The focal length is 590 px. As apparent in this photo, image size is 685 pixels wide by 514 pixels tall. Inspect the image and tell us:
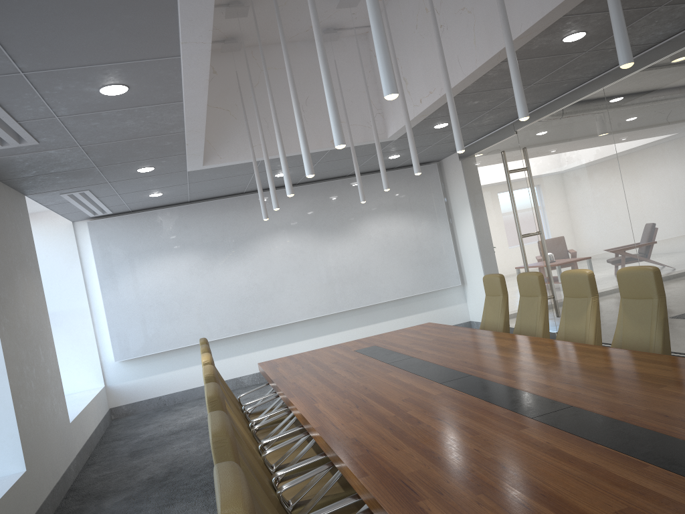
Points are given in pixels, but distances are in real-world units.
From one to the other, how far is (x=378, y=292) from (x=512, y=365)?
6.92 m

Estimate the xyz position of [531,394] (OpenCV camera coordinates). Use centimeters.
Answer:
(115, 84, 362)

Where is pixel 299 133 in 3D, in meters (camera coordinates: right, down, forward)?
(-0.34, -0.98, 4.70)

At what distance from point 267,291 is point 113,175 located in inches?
164

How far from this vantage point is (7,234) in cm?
635

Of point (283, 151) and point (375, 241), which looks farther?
point (375, 241)

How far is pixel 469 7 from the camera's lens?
18.6ft

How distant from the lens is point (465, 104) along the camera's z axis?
7266 millimetres

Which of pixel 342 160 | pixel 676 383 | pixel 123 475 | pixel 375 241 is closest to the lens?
pixel 676 383

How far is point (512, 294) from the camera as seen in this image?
10187 mm

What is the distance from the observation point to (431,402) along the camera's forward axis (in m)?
3.89

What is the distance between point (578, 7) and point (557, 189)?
410cm

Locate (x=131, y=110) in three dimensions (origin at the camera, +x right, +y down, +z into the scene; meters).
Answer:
(-1.77, -1.22, 4.97)

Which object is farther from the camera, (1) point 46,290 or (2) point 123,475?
(1) point 46,290

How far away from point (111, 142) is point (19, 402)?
8.64ft

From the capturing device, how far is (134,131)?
5591 millimetres

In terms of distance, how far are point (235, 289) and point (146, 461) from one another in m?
4.03

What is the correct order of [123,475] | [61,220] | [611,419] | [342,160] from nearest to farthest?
1. [611,419]
2. [123,475]
3. [342,160]
4. [61,220]

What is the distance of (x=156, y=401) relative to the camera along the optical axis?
10482 mm

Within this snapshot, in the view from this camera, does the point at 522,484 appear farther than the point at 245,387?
No

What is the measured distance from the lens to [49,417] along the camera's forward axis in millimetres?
6553

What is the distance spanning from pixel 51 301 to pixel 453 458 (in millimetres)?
9138

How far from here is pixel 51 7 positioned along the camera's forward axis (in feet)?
10.1
